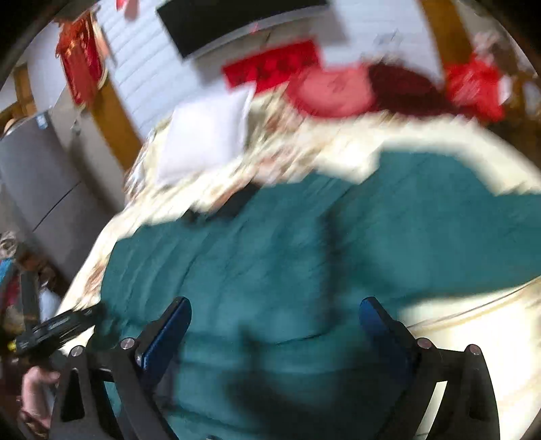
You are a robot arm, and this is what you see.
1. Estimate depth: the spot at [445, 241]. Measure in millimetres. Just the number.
130
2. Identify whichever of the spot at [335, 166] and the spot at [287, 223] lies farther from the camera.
spot at [335, 166]
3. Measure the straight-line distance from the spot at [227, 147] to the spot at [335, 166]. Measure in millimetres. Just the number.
447
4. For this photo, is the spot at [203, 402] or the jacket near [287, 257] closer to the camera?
spot at [203, 402]
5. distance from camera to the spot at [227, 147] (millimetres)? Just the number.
672
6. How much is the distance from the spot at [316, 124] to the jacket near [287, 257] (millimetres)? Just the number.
785
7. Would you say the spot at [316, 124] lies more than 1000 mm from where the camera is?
no
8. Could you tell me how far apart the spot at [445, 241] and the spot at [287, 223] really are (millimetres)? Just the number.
178
